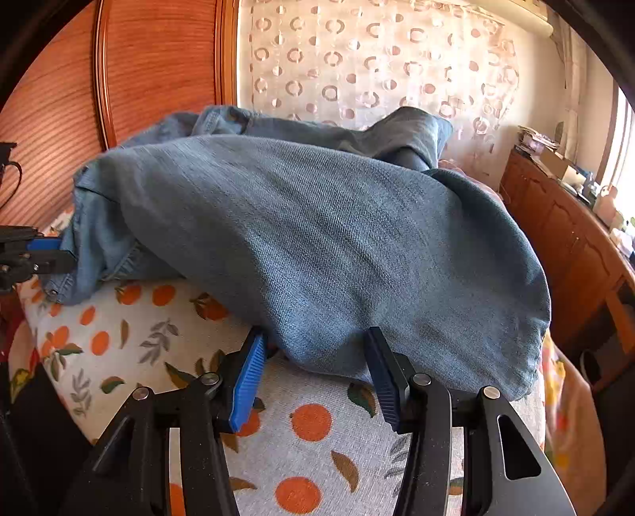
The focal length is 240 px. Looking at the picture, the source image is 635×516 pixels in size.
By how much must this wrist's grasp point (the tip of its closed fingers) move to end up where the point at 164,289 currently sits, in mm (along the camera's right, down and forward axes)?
(-126, -24, 51)

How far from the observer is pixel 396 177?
0.12 meters

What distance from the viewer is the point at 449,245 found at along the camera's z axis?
124mm

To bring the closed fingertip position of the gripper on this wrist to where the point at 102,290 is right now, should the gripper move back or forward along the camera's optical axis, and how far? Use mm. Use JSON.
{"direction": "forward", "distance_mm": 43}

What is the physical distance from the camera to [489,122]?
127.8 cm

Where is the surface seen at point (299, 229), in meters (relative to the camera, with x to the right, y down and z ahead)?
(-0.008, -0.021, 0.115)

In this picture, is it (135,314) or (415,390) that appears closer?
(415,390)

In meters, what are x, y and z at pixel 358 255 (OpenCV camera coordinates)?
(0.020, -0.008, 0.115)

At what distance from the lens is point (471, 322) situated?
119mm

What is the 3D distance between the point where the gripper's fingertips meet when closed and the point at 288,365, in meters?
0.03

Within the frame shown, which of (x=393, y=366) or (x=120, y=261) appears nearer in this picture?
(x=393, y=366)

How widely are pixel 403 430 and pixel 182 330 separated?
151mm

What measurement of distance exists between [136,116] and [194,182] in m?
0.93

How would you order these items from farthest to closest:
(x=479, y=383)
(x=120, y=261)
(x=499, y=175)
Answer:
1. (x=499, y=175)
2. (x=120, y=261)
3. (x=479, y=383)

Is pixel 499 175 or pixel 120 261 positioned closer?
pixel 120 261

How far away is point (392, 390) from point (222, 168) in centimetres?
13.0

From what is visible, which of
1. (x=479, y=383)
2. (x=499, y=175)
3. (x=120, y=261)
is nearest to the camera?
(x=479, y=383)

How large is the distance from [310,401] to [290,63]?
2207 millimetres

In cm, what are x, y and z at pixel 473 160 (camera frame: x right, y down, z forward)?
(124.4, -89.2, 153.7)

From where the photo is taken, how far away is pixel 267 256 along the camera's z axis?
112 mm

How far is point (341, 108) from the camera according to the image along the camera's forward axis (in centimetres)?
164.5

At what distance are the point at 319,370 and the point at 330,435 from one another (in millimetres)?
38

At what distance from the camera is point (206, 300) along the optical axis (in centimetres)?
17.6

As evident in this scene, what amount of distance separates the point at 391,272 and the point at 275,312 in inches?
2.30

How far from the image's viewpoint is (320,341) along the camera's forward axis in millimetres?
118

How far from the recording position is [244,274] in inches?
4.56

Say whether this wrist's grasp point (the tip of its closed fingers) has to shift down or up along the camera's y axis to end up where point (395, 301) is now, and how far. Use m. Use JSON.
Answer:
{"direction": "up", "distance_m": 0.023}
